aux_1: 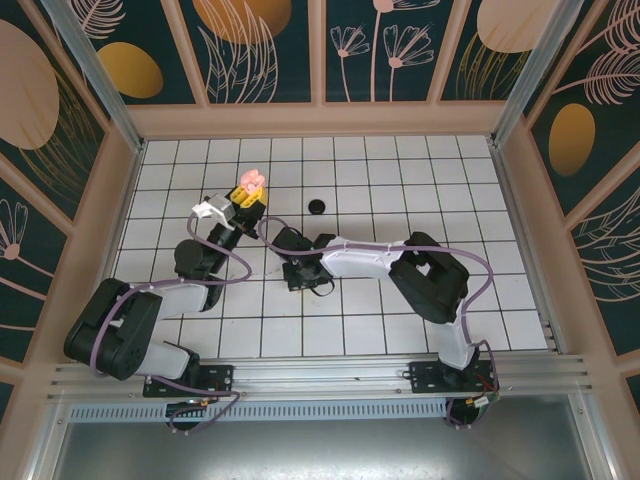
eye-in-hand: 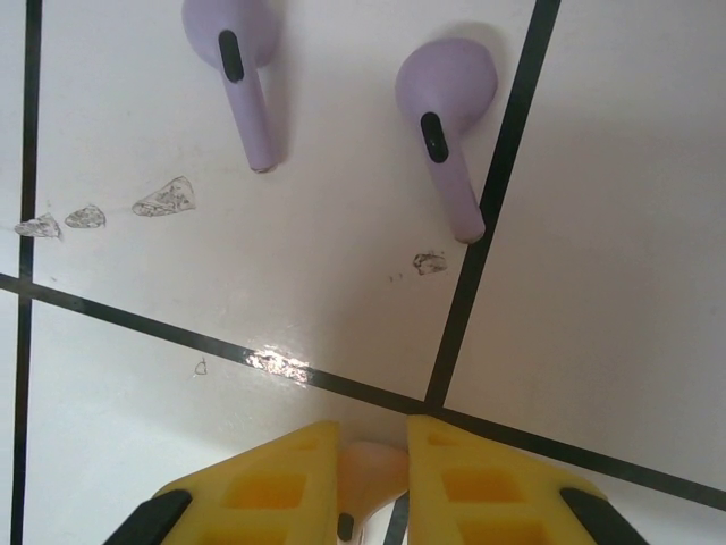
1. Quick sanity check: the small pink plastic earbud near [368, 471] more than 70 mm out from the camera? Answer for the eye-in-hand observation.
yes
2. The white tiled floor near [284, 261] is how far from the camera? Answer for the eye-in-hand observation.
92 mm
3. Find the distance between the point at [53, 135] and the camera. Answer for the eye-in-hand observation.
97 mm
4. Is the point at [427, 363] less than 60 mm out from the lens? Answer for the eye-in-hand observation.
no
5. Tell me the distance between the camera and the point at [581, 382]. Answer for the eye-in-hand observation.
85 mm
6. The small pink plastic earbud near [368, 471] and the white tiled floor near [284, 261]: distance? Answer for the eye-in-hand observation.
45 mm
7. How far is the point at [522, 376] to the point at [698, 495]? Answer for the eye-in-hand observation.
40 mm
